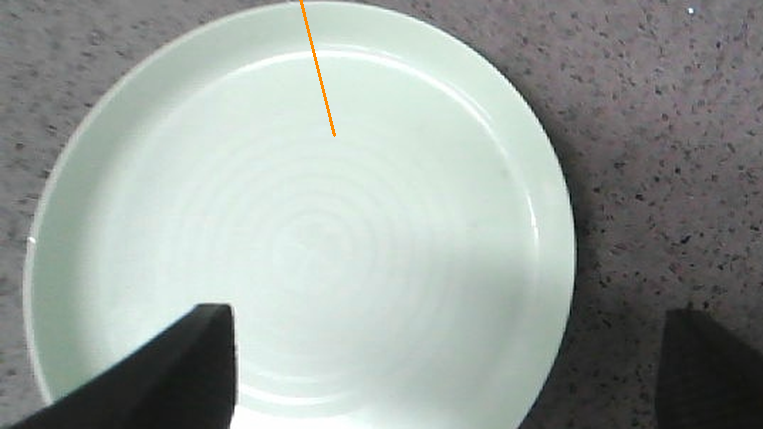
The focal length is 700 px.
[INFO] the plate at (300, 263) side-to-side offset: 5.7 cm left.
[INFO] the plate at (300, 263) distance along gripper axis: 13.3 cm.
